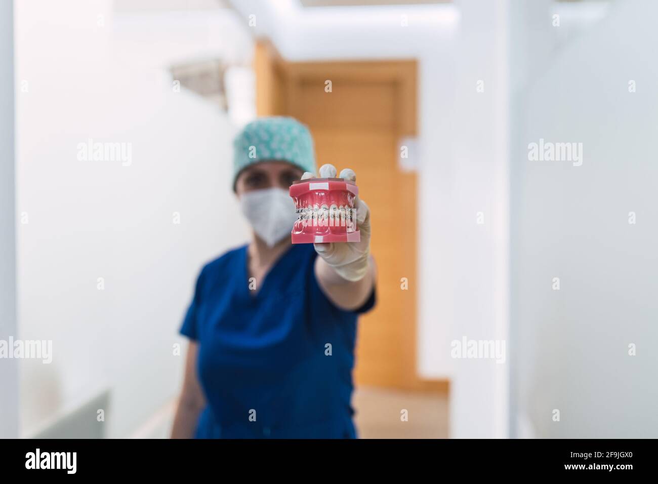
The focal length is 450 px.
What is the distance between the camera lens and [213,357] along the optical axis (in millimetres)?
943

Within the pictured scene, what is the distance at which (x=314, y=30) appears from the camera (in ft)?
9.37

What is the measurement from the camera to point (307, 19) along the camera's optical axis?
9.33 ft

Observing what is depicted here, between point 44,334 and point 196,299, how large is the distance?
376 millimetres

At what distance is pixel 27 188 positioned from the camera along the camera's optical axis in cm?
103

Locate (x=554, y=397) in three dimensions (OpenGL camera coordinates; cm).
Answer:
(48, -33, -96)

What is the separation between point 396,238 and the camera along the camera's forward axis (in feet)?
9.97

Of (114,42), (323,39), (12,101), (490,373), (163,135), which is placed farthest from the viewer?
(323,39)

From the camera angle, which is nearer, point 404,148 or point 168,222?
point 168,222

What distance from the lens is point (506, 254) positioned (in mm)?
1215

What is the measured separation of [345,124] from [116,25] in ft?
4.70

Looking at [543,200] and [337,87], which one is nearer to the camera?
[543,200]

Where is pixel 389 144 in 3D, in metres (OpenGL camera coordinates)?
(0.41, 0.66, -3.04)

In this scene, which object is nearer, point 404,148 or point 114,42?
point 114,42

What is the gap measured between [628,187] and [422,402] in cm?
240

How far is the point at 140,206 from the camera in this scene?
145 centimetres

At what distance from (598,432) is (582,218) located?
14.8 inches

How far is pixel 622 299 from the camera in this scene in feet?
2.31

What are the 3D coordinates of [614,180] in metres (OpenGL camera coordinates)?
(0.46, 0.10, -0.73)

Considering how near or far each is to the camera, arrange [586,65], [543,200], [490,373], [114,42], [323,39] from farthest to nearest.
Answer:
[323,39] > [114,42] > [490,373] > [543,200] > [586,65]

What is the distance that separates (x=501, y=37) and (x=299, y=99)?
191 centimetres

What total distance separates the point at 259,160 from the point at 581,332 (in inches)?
28.0

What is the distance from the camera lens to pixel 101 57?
1.29 metres
